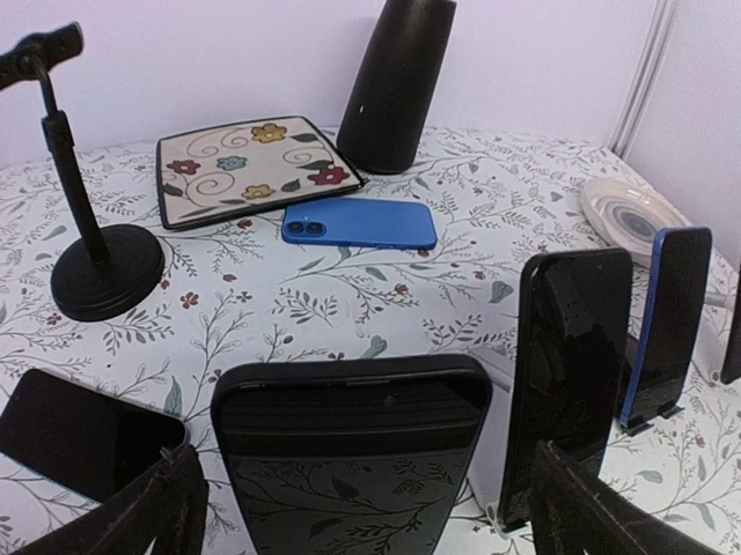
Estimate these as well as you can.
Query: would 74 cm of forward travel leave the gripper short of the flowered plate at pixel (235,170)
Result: no
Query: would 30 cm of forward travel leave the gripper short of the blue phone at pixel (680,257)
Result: no
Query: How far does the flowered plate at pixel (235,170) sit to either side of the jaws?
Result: 15.2 cm to the left
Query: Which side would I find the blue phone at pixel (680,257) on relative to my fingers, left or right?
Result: right
